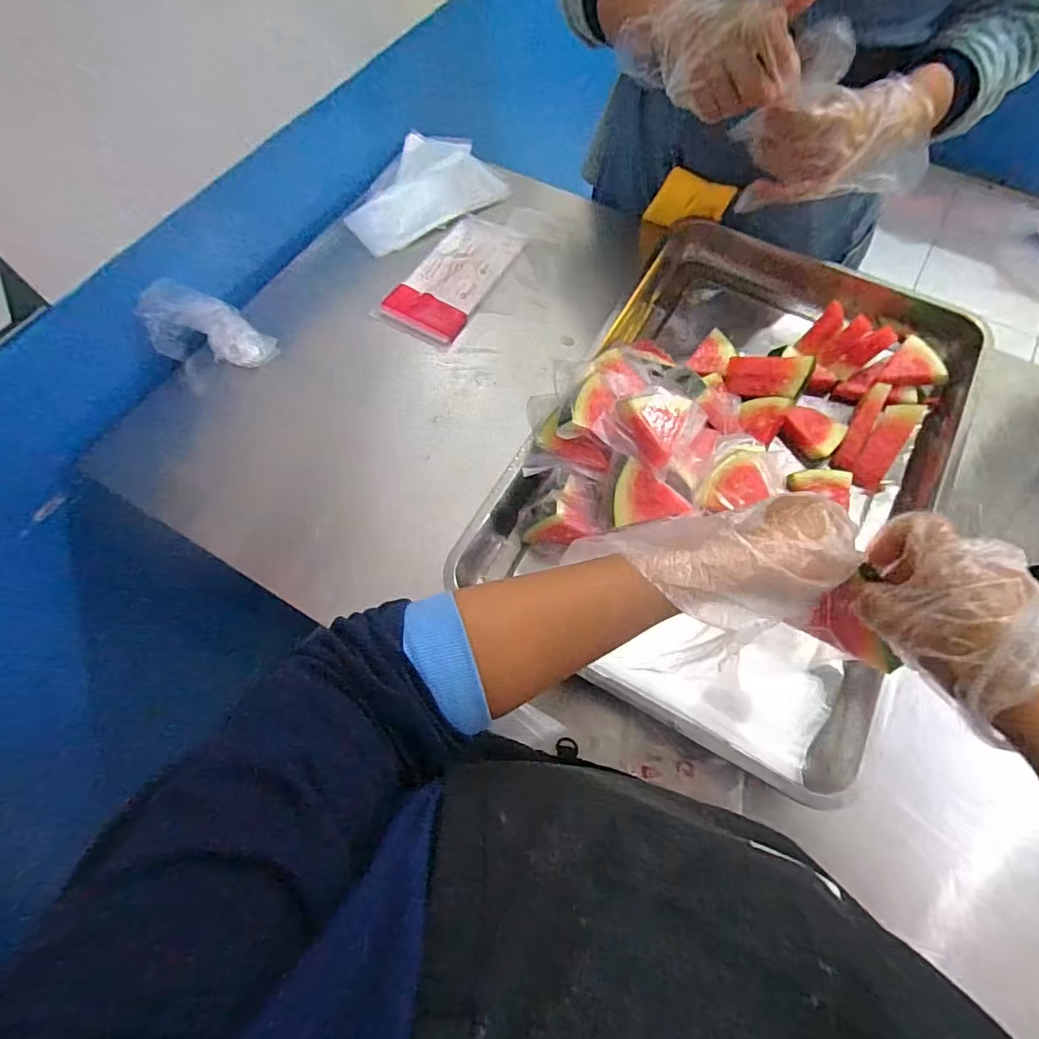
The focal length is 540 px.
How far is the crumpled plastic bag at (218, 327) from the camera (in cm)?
67.4
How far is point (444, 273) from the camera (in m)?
0.707
